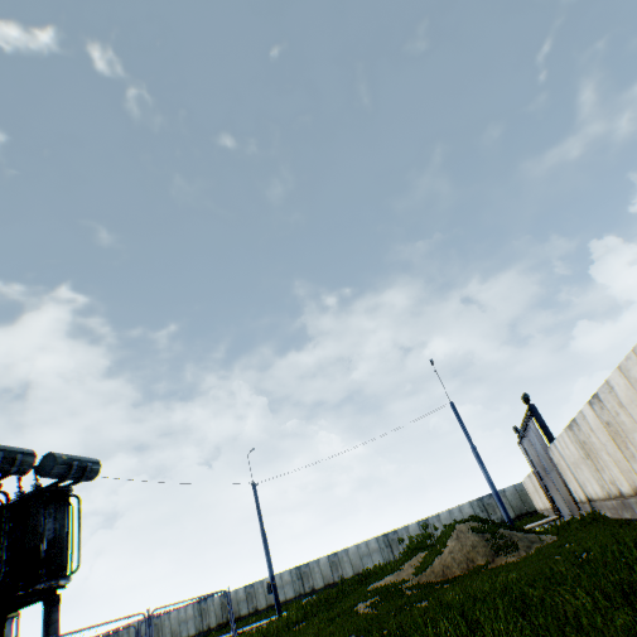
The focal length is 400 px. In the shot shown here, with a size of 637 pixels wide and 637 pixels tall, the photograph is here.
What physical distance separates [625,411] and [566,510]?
64.0 ft

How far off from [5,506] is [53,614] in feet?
12.0

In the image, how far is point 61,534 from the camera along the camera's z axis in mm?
12989

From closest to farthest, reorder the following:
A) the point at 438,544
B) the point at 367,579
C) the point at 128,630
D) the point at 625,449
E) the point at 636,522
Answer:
the point at 625,449 → the point at 636,522 → the point at 438,544 → the point at 367,579 → the point at 128,630

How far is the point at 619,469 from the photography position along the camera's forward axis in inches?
494

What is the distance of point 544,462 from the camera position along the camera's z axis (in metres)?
25.2

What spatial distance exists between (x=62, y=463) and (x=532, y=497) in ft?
131

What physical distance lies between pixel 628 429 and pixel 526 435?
18.4m

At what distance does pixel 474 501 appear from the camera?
137ft

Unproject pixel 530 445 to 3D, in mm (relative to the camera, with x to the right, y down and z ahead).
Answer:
(14912, 8976, 27539)

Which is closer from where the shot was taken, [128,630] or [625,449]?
[625,449]

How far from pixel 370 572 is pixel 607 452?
447 inches

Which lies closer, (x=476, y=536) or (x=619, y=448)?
(x=619, y=448)

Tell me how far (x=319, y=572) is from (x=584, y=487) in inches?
1418

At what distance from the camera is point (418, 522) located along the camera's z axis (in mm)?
42931

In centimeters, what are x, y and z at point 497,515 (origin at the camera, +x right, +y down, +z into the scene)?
(1860, 2041, 4050)

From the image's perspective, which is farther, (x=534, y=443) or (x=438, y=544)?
(x=534, y=443)

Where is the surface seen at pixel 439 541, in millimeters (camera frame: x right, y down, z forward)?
(5317, 9774, 17150)

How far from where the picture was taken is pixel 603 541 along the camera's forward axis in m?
10.8

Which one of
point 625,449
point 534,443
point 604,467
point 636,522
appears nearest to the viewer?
point 625,449

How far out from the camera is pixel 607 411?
11503mm

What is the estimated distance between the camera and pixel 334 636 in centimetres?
1100

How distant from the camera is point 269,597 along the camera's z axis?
149 ft
